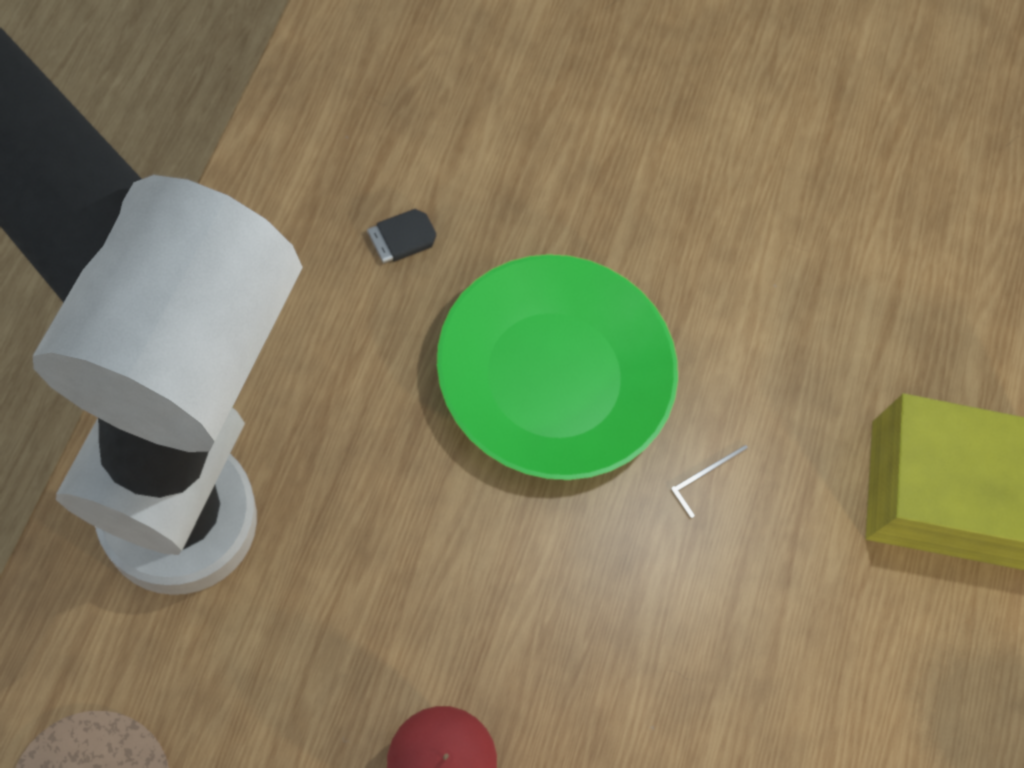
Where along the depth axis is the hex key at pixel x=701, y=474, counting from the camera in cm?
88.5 centimeters
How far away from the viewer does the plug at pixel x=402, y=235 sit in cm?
91.9 centimeters
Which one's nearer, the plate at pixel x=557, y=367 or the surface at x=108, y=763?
The surface at x=108, y=763
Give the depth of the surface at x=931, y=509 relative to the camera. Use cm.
83.6 centimeters
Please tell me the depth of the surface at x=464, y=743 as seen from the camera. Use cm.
74.7 centimeters
